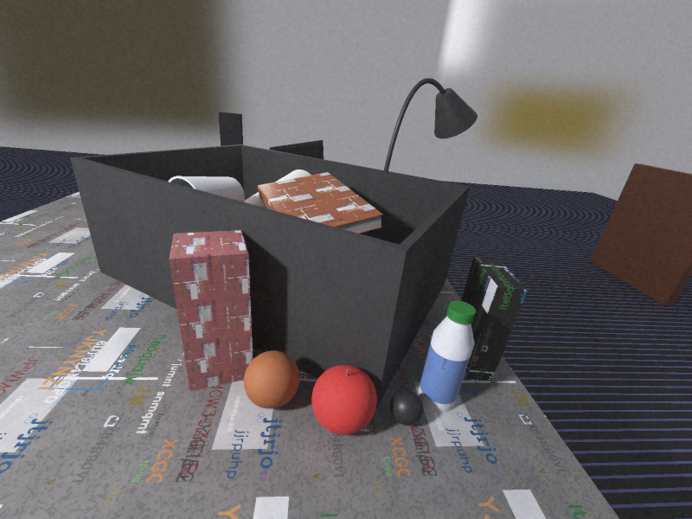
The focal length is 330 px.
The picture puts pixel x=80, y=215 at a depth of 0.901 m.
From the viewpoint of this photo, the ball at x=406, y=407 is 0.379 m away.
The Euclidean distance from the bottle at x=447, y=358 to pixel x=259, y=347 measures 0.272 m.
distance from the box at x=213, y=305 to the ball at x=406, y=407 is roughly 0.253 m
